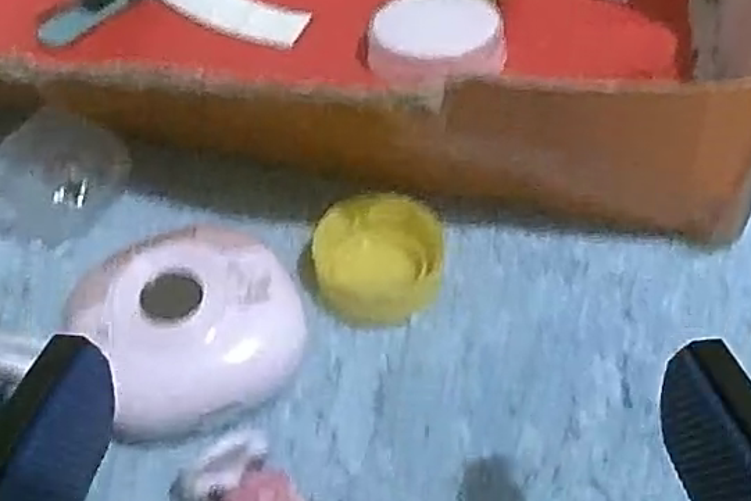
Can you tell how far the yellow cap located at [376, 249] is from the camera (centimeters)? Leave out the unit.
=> 19.9
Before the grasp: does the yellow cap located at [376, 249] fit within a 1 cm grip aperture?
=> no
